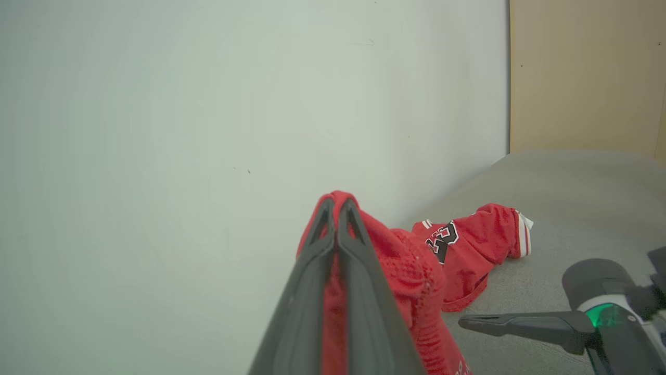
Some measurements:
The z-distance from the camera to point x=476, y=64 is 105 centimeters.
In the real scene, point x=476, y=64 and point x=306, y=149 are separated by 92 centimeters, point to point.
The distance separating point x=500, y=47 and point x=223, y=289 is roughly 149 centimeters.
A string stretched from point x=560, y=45 to point x=120, y=144 would measure 142 centimeters.
Seen from the camera, point x=223, y=289 lies at a depth of 54 centimeters.
In camera coordinates, point x=500, y=47 has a depth of 114 centimeters.
Measured from the camera, point x=306, y=149 is 62 centimeters away.
